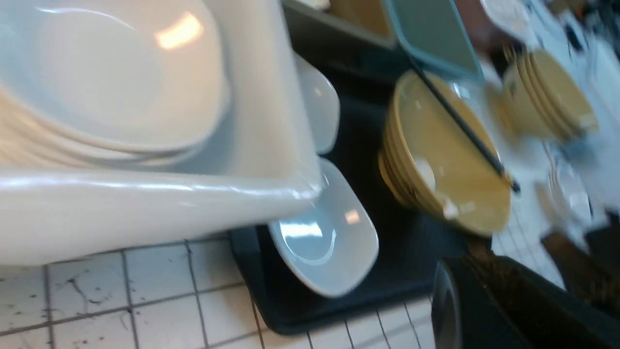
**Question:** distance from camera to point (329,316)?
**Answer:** around 40.1 centimetres

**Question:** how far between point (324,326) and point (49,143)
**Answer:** around 27.7 centimetres

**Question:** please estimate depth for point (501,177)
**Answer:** around 58.7 centimetres

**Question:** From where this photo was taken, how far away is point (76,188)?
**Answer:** around 17.0 centimetres

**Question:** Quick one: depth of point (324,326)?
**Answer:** around 39.5 centimetres

